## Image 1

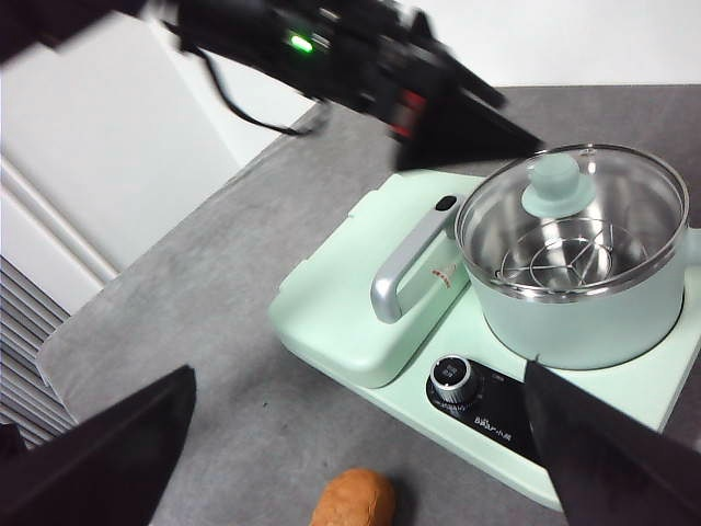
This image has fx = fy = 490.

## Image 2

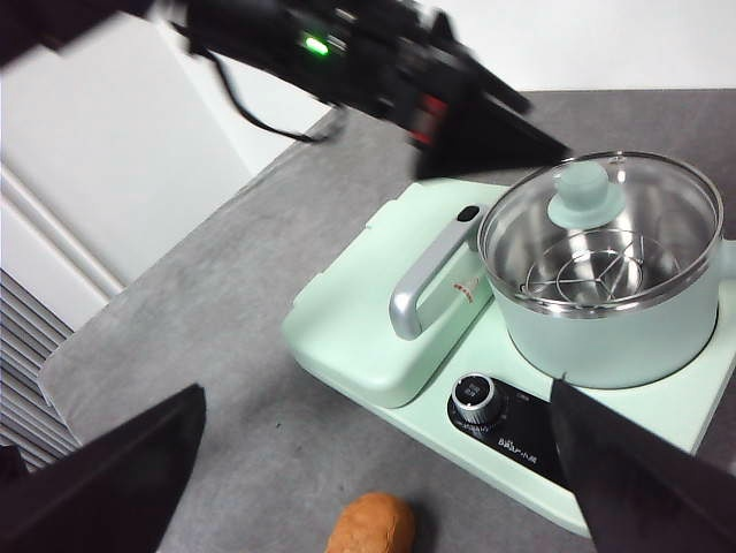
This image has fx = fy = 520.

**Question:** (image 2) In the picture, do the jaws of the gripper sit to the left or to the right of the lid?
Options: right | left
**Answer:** left

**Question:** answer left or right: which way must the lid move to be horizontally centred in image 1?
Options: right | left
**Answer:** left

